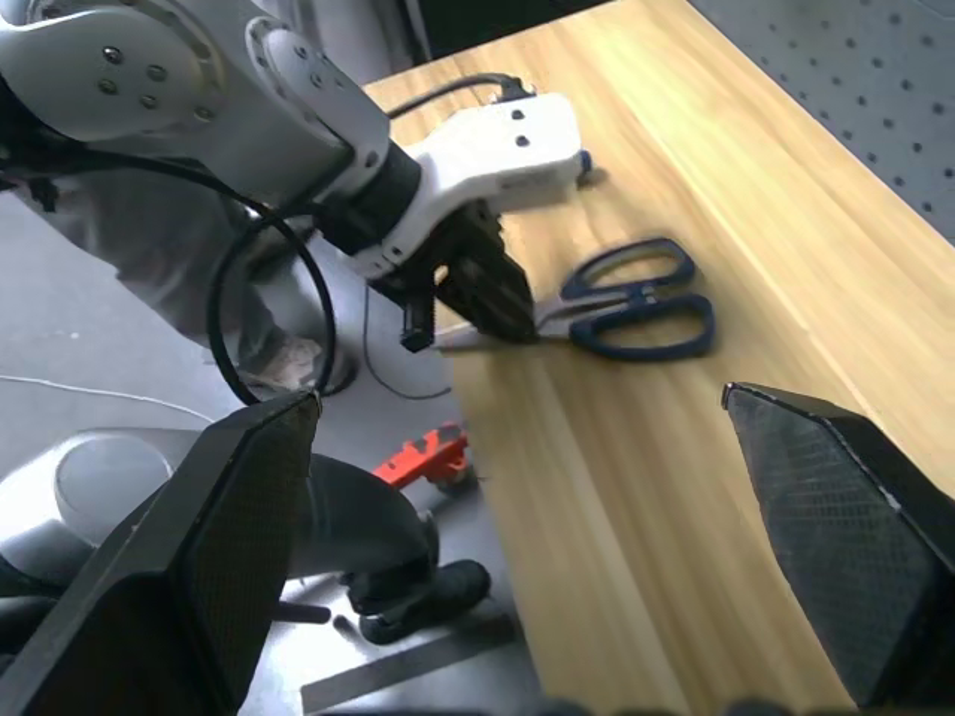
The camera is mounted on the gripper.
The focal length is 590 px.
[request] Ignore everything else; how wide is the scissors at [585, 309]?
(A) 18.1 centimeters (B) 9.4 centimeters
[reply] (B) 9.4 centimeters
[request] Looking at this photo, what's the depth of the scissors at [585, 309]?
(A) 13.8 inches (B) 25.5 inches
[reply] (A) 13.8 inches
